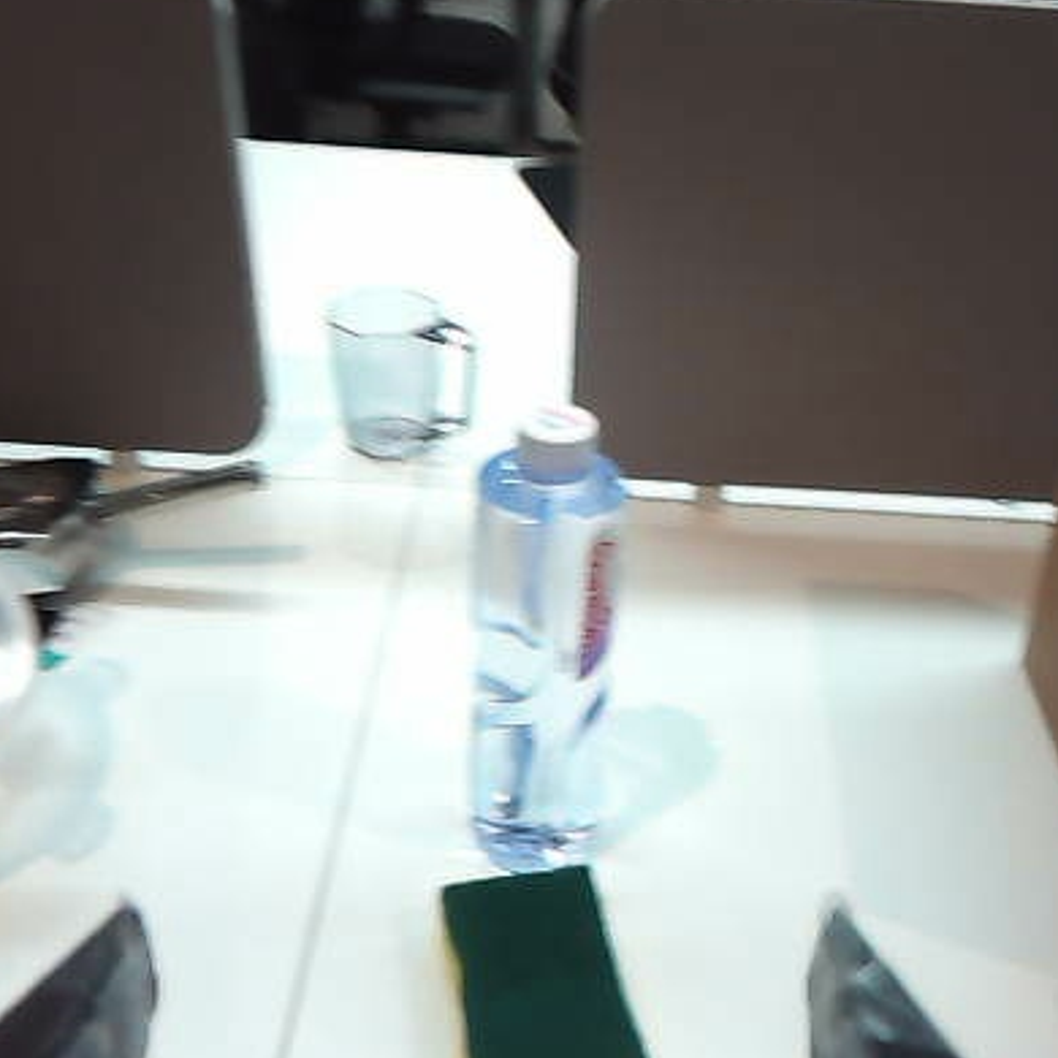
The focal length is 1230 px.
To grasp the white cap at (560,432), what opening width is needed? (Unit: cm) No need to be exact. Format: JSON Answer: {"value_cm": 3}
